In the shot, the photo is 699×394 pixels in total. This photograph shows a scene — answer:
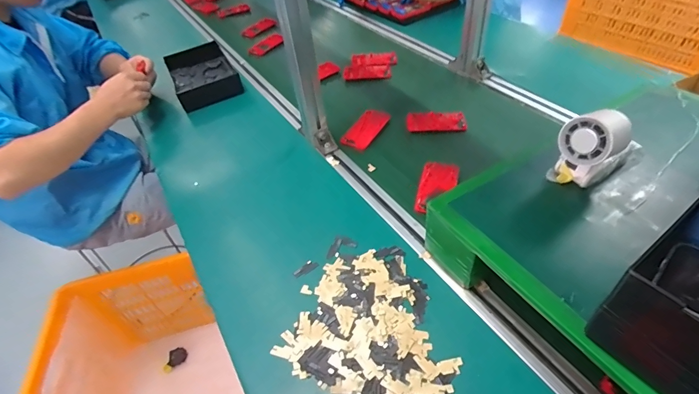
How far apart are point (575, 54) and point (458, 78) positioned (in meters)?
0.79

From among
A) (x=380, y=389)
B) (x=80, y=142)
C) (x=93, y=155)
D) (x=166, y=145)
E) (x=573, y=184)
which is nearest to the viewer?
(x=380, y=389)

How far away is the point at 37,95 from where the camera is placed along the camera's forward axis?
846mm

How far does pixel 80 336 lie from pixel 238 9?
1176mm

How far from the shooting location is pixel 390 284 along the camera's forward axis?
539 millimetres

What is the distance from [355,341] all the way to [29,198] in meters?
0.92

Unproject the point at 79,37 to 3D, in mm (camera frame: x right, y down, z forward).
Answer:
(-774, -456, 1074)

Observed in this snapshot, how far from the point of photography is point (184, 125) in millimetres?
928

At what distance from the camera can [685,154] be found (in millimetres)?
514

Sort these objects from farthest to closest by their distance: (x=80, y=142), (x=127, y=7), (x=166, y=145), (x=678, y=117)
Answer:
(x=127, y=7)
(x=166, y=145)
(x=80, y=142)
(x=678, y=117)

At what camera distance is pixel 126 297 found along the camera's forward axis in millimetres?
1095

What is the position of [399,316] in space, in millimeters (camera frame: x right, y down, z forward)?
(68, 161, 506)

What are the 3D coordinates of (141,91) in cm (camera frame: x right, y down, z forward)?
(-47.4, -24.0, 85.5)

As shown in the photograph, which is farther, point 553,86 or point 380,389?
point 553,86

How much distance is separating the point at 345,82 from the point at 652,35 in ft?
4.50

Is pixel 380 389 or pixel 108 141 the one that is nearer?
pixel 380 389

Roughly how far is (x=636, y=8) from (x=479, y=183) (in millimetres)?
1539

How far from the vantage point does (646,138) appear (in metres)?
0.55

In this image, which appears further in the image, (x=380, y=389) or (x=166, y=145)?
(x=166, y=145)

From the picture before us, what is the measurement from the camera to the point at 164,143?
35.91 inches

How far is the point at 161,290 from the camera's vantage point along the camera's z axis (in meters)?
1.12

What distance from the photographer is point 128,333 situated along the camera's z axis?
46.72 inches

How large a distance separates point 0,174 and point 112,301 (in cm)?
51.1
